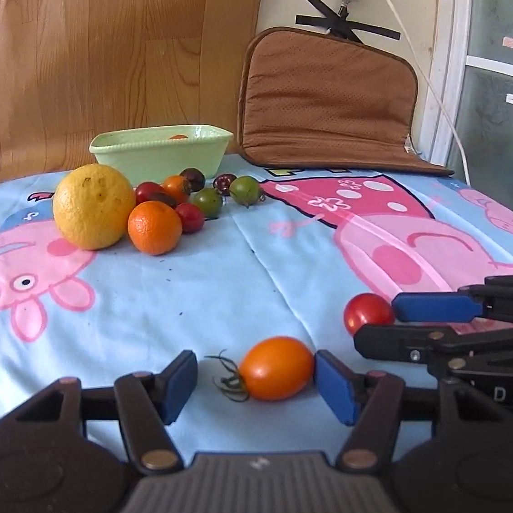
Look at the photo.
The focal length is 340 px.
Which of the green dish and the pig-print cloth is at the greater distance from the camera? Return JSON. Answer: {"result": "green dish"}
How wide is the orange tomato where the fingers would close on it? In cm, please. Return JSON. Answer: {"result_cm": 3}
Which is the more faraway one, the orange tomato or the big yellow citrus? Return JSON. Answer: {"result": "big yellow citrus"}
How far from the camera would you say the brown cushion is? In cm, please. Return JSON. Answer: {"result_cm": 54}
